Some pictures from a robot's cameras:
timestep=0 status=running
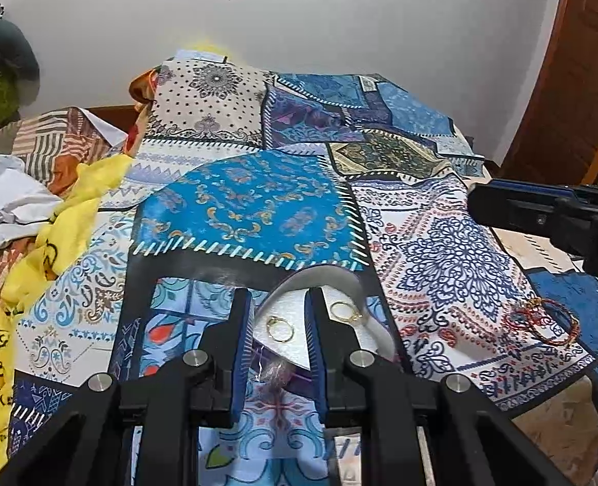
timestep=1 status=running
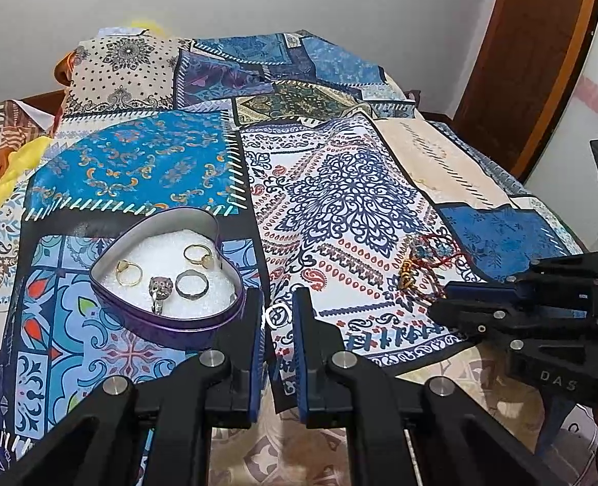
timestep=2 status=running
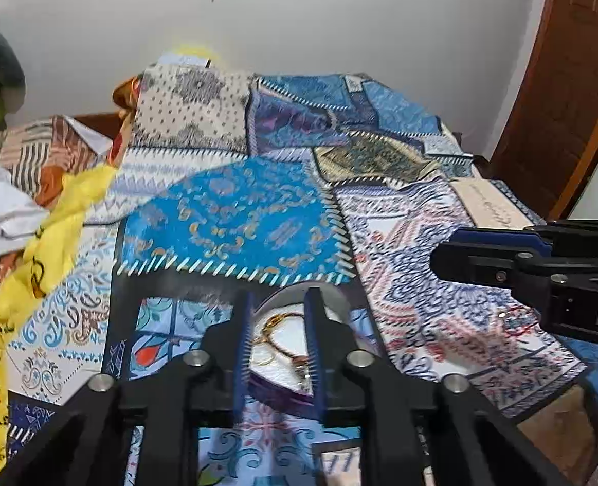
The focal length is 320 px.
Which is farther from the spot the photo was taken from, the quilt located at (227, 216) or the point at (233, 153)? point at (233, 153)
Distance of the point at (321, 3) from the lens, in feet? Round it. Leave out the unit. 4
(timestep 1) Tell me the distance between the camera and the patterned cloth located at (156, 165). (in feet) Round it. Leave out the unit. 1
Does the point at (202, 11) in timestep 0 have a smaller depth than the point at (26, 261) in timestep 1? No.
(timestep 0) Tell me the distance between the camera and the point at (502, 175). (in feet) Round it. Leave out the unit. 7
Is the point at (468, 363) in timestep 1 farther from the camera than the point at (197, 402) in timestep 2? Yes.
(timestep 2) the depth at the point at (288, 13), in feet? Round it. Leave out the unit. 4
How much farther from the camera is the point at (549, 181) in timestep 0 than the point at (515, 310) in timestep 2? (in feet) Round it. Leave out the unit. 4
